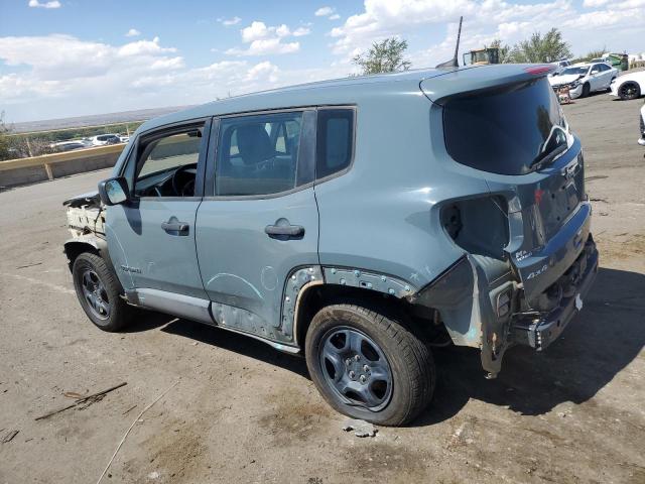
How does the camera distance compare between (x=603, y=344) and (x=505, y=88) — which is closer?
(x=505, y=88)

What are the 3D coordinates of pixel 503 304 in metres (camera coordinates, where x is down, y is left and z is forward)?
(0.32, -0.93, 2.66)

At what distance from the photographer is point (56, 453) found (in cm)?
326

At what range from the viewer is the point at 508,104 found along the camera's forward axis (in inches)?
113

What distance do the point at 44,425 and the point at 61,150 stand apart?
124ft

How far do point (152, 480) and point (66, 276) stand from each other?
16.1 feet

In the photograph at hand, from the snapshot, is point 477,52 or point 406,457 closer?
point 406,457

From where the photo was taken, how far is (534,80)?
308 cm

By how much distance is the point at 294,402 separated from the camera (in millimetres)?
3455

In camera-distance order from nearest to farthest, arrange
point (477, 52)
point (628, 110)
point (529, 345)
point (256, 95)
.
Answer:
point (529, 345), point (256, 95), point (477, 52), point (628, 110)

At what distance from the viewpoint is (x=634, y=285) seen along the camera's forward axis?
14.7 feet

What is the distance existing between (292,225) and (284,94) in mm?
891

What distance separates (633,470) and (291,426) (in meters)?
1.82

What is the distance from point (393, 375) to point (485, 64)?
7.70 feet

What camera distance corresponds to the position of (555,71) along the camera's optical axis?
11.5ft

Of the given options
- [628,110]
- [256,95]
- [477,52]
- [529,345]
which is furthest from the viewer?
[628,110]

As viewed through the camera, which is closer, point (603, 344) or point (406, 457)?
point (406, 457)

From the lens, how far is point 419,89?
273cm

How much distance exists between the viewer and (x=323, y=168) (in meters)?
3.02

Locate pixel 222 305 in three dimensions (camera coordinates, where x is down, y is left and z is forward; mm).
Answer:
(450, 717, 3723)

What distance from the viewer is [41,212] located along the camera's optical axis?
1252 cm

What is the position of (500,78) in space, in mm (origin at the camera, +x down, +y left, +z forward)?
(-887, -963, 2820)

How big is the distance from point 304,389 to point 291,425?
41 cm
